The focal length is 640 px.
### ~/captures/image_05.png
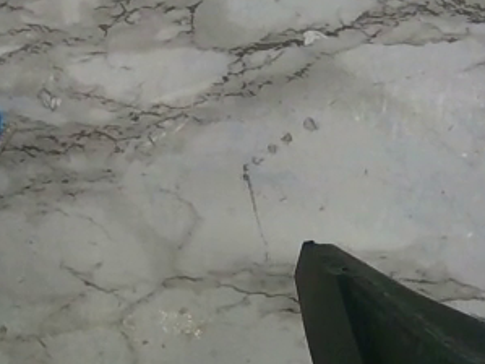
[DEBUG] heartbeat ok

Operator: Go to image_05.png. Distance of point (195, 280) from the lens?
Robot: Approximately 291 mm
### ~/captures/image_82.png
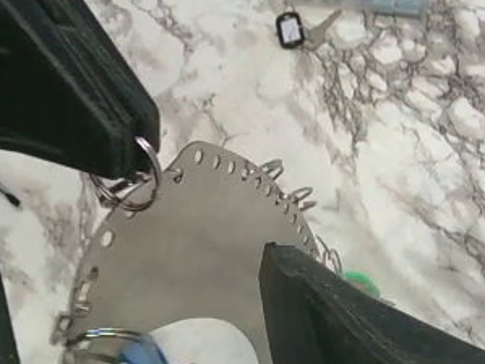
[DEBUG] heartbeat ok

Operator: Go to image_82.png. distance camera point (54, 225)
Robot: Approximately 502 mm
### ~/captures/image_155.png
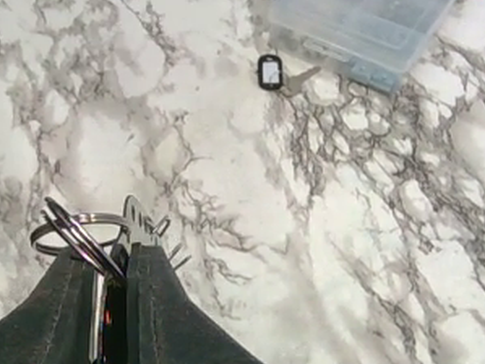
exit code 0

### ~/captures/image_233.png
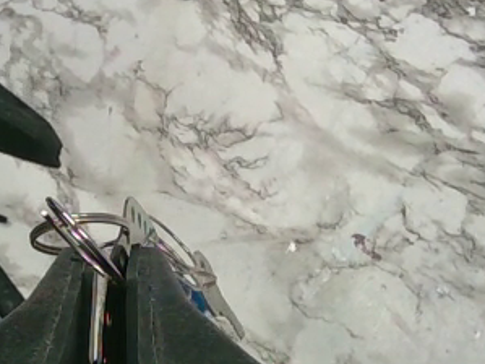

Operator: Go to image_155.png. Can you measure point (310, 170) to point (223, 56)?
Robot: Approximately 153 mm
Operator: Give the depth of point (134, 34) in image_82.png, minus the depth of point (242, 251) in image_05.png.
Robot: 335 mm
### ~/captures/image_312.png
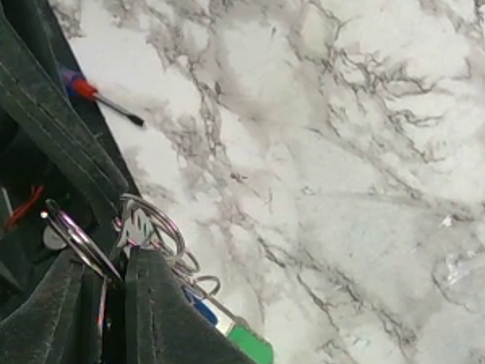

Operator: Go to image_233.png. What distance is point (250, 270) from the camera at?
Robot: Approximately 463 mm
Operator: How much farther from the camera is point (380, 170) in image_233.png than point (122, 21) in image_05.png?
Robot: 179 mm
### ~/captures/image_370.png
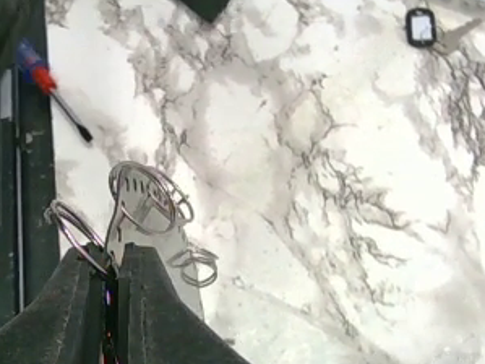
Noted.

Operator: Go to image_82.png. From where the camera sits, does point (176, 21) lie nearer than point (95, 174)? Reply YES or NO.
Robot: NO
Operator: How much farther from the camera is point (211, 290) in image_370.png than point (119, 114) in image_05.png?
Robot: 117 mm
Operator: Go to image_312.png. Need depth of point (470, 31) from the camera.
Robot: Approximately 483 mm
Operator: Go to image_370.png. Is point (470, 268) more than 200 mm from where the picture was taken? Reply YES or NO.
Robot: YES
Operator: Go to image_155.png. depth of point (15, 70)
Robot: Approximately 569 mm
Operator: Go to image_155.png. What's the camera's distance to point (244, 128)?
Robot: Approximately 548 mm
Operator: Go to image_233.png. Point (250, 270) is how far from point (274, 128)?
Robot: Approximately 116 mm
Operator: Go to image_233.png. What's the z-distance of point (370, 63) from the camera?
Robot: Approximately 508 mm
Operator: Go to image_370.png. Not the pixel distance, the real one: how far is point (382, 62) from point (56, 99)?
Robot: Approximately 264 mm
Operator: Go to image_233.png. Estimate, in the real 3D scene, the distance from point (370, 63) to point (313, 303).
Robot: Approximately 191 mm
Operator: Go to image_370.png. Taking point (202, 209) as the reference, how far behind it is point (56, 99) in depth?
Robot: Approximately 69 mm
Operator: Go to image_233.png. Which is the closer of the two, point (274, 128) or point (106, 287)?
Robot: Point (106, 287)
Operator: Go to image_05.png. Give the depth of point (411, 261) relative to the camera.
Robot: Approximately 283 mm
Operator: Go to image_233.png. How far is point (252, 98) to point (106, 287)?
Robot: Approximately 416 mm
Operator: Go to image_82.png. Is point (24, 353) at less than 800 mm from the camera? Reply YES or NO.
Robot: YES
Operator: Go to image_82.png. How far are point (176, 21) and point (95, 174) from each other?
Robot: Approximately 506 mm
